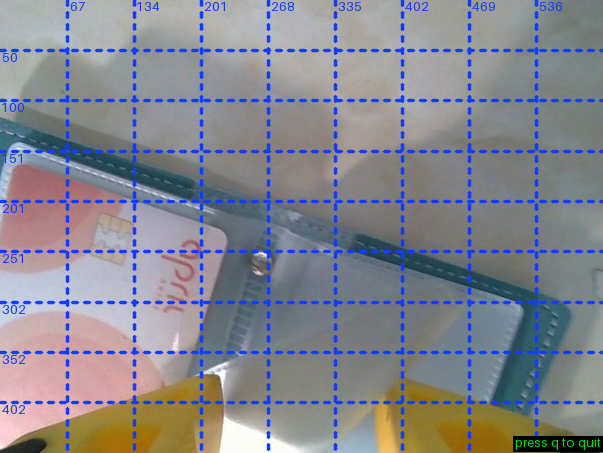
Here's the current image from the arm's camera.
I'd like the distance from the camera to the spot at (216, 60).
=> About 10.8 centimeters
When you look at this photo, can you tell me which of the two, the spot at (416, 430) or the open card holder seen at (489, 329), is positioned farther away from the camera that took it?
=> The open card holder seen at (489, 329)
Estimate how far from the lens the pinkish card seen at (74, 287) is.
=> About 10.2 centimeters
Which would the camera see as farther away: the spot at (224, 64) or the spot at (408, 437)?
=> The spot at (224, 64)
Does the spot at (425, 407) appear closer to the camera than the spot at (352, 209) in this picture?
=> Yes
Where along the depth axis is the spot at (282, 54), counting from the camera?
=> About 10.7 centimeters
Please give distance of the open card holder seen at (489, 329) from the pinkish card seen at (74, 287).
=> About 10.4 centimeters
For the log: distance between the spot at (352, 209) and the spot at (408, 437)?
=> About 5.7 centimeters
